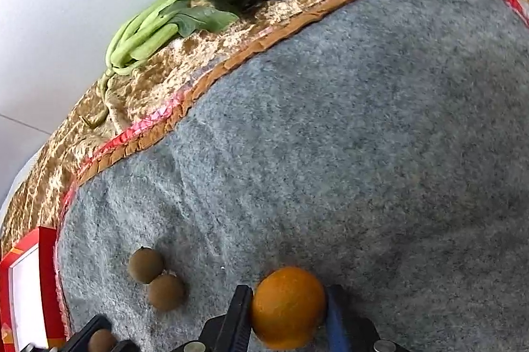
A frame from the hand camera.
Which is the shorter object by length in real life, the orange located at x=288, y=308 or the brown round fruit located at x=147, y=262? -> The brown round fruit.
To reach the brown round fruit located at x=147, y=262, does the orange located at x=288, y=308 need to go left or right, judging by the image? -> Left.
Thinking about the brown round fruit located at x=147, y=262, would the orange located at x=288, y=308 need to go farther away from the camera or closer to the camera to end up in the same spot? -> Farther.
